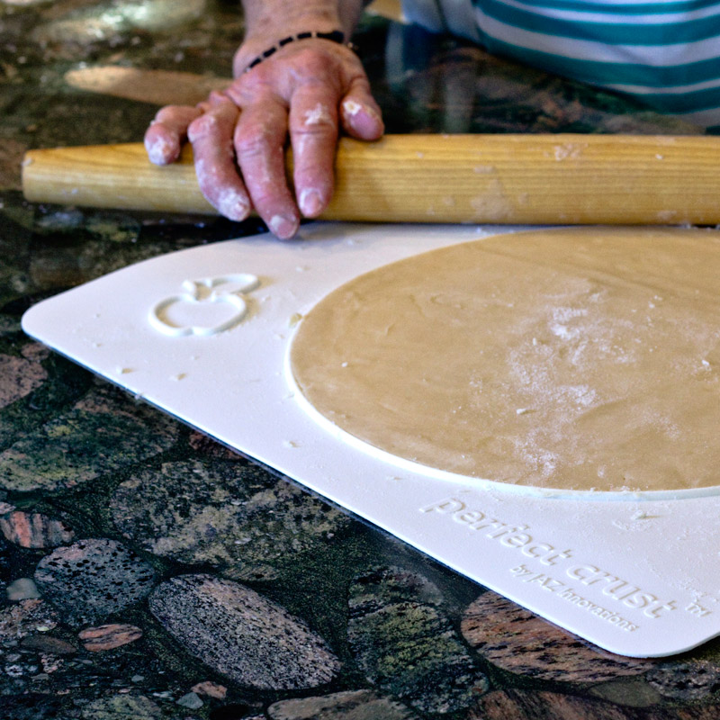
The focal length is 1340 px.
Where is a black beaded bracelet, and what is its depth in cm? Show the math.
Position in the image: (300, 36)
Endpoints: (245, 68), (342, 31)
Size in the image = √((342 - 245)² + (68 - 31)²) = 104 px
True size ≈ 6.2 cm
Depth = focal length · true size / size in the image = 1340 · 6.2 / 104 = 79.9 cm
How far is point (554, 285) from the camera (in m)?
0.630
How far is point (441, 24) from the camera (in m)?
0.962
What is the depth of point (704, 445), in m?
0.531
